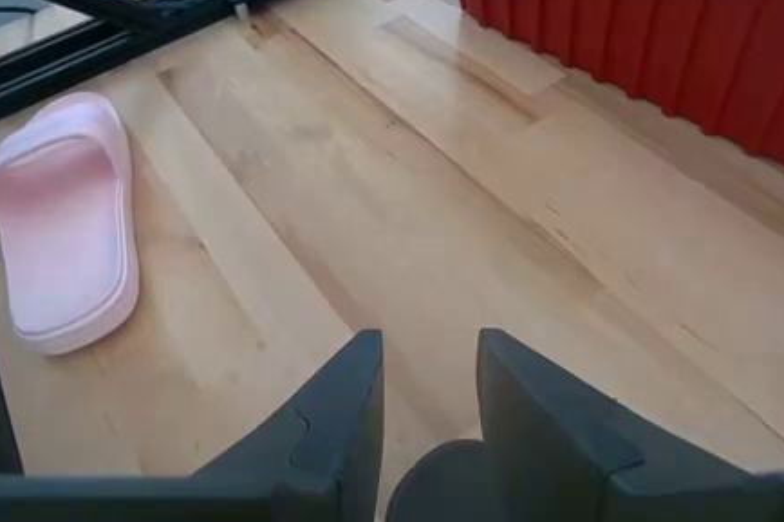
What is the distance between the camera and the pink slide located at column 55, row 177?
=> Its depth is about 42.1 cm.
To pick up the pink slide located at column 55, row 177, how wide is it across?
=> I'd put it at 9.0 cm.
